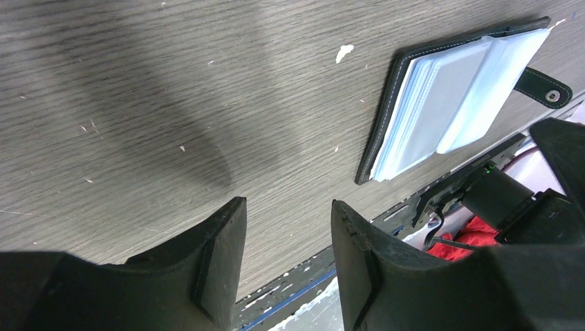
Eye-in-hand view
[request] Please tell me whether the spot at pixel (83, 32) or the spot at pixel (245, 202) is farther from the camera.
[reply] The spot at pixel (245, 202) is farther.
[request] Where along the depth axis is the spot at pixel (163, 102), counting from the camera?
[reply] Maybe 10.4 cm.
[request] From the camera, how far is the spot at pixel (413, 94)?
[reply] Looks like 17.0 cm.
